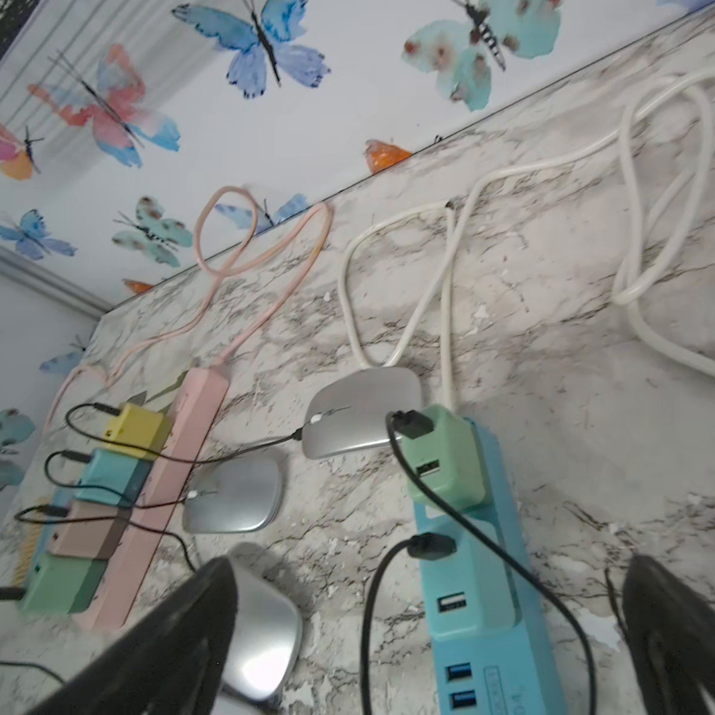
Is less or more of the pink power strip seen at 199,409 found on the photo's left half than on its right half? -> more
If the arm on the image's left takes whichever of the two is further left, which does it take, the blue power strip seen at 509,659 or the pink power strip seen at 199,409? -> the pink power strip
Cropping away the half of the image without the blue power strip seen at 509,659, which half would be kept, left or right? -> right
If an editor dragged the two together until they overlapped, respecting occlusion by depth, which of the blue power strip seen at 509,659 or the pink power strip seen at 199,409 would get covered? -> the pink power strip
